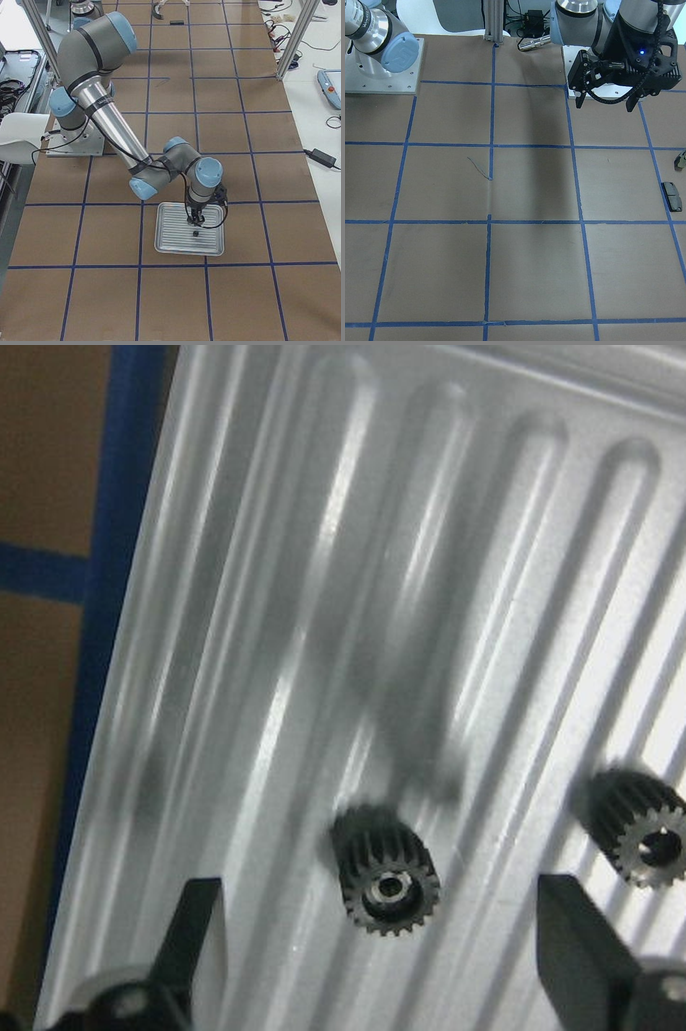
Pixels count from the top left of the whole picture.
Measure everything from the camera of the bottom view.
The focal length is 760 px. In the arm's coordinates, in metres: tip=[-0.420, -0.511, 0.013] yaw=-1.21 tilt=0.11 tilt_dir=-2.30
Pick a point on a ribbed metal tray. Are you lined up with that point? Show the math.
Ribbed metal tray: at (289, 495)
Going straight down, the gripper lands at: (376, 904)
Error right in the picture ≈ -0.016 m
Error up in the picture ≈ 0.087 m
Picture right, in the arm's axes = (cos(yaw), sin(yaw)) = (cos(-1.21), sin(-1.21)) = (0.353, -0.936)
Picture up, in the arm's axes = (-sin(yaw), cos(yaw)) = (0.936, 0.353)
Move = error right · picture right + error up · picture up = -0.016 · (0.353, -0.936) + 0.087 · (0.936, 0.353) = (0.076, 0.046) m
New position = tip + move = (-0.420, -0.511) + (0.076, 0.046) = (-0.344, -0.465) m
Distance to move = √(0.076² + 0.046²) = 0.089 m
Lined up (within 0.02 m)? 0.089 ≥ 0.02, so no
